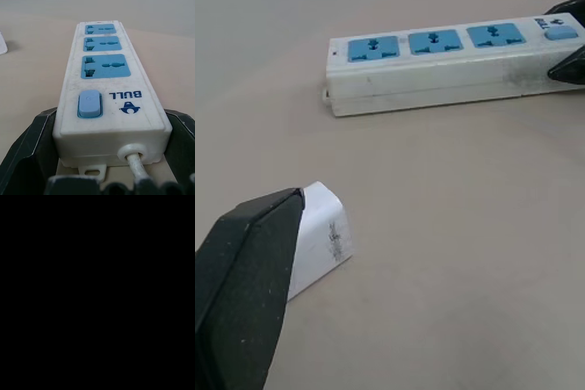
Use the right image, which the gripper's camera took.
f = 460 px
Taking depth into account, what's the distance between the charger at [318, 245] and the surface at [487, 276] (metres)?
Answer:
roughly 0.072 m
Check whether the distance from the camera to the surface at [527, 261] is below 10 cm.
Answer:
no
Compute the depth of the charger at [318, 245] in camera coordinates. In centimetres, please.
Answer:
Approximately 19.5 cm.
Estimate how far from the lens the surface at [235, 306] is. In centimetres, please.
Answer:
Estimated at 6.8 cm.
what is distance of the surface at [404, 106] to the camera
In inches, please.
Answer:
Roughly 11.6 in from the viewpoint.
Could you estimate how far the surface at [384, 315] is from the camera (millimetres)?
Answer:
Around 187 mm.
